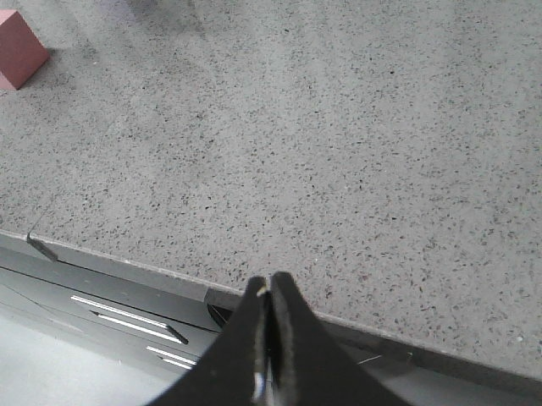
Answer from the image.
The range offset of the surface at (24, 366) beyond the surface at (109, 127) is 0.757 meters.
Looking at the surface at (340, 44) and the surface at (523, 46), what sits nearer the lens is the surface at (523, 46).
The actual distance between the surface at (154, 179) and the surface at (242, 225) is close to 0.092 meters.
